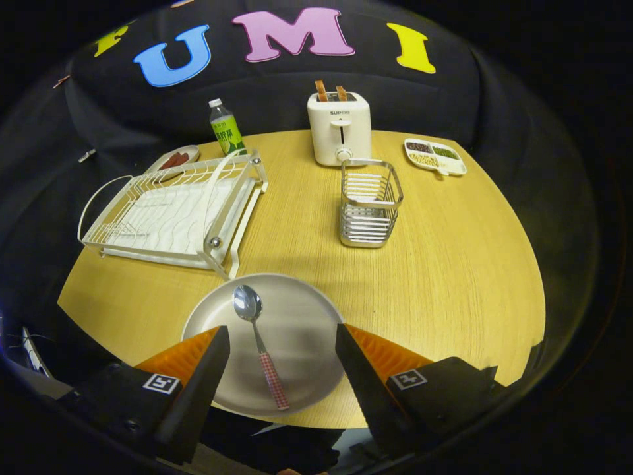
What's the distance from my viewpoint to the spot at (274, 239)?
Close to 32.3 cm.
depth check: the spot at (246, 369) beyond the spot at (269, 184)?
nope
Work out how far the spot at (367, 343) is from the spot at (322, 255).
approx 18.8 cm
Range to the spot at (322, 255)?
Approximately 29.5 cm.
